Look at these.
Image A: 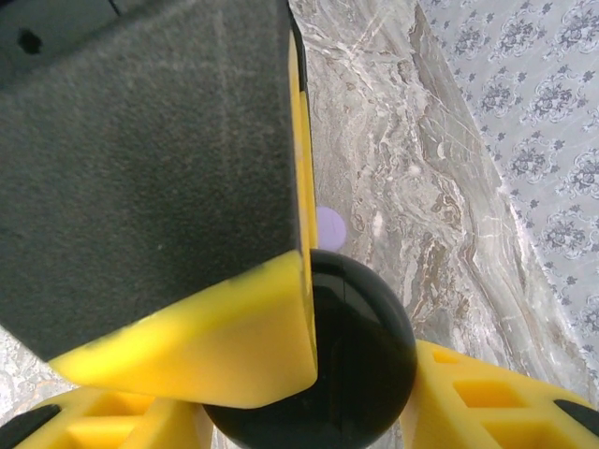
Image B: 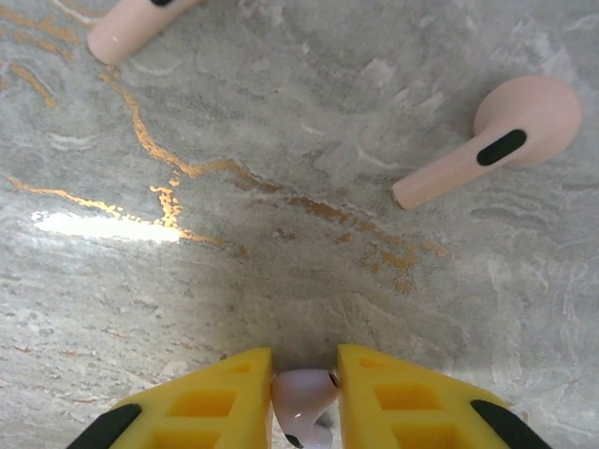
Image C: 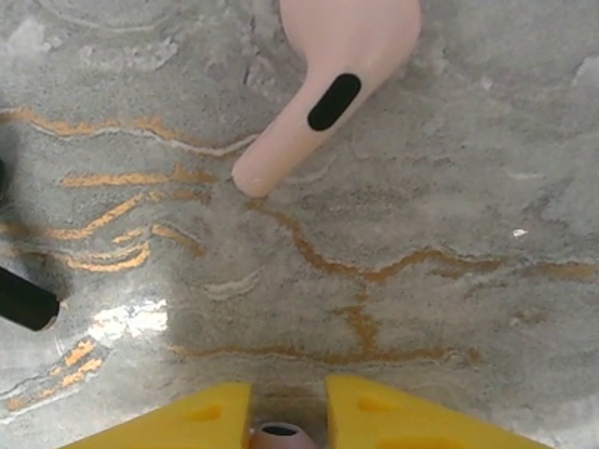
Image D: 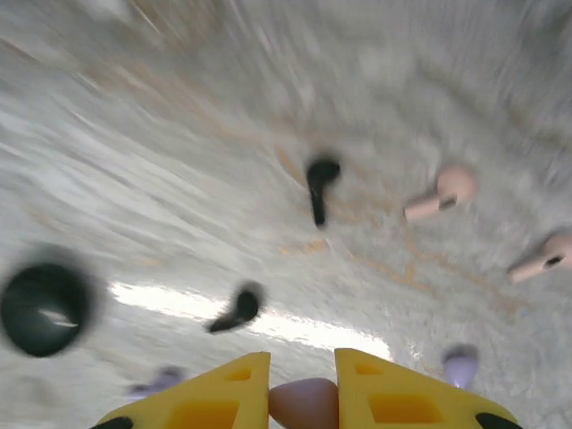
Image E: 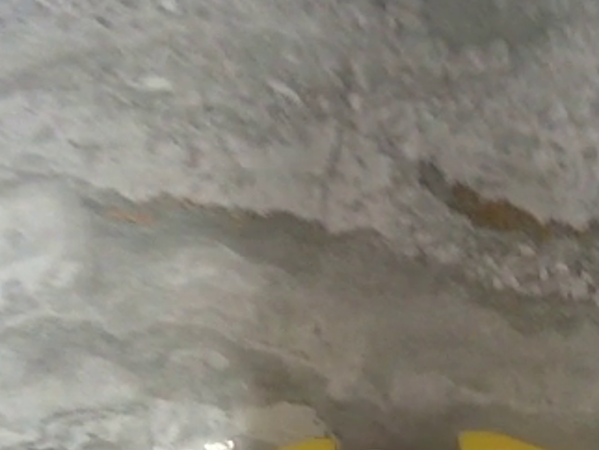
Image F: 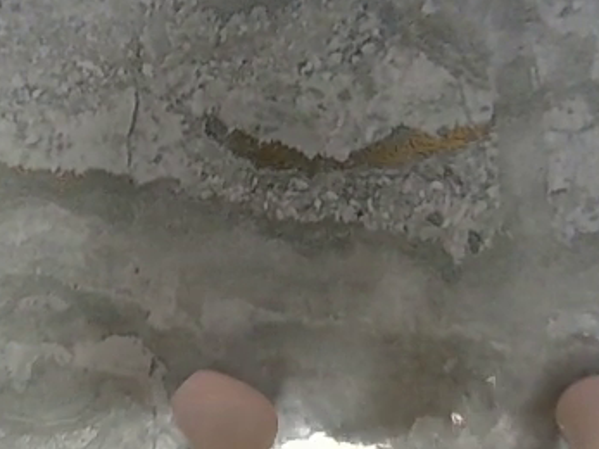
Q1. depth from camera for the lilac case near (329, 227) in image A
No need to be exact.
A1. 36 cm

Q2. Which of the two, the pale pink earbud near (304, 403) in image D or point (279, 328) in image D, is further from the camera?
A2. point (279, 328) in image D

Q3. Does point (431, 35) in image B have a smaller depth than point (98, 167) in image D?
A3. yes

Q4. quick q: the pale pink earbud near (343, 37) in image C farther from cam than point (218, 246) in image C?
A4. no

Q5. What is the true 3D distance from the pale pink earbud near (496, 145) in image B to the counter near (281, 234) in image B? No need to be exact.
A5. 4 cm

